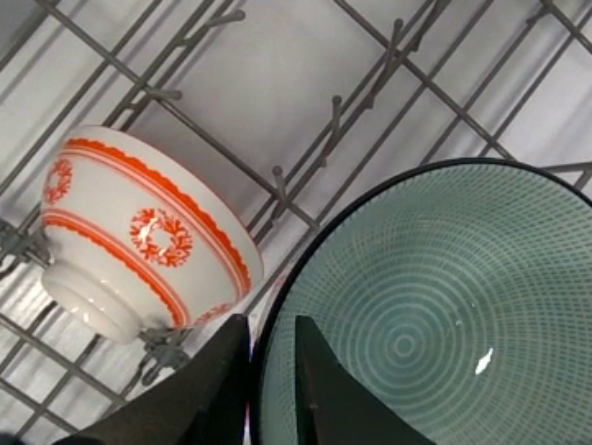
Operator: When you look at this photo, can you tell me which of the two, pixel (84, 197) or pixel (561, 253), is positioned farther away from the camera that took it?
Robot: Pixel (84, 197) is further.
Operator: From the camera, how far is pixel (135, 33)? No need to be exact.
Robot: It's about 36 cm away.
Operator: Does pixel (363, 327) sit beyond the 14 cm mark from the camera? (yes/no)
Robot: Yes
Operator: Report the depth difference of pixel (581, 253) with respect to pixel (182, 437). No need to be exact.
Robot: by 10 cm
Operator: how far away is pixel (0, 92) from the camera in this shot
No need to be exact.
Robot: 35 cm.
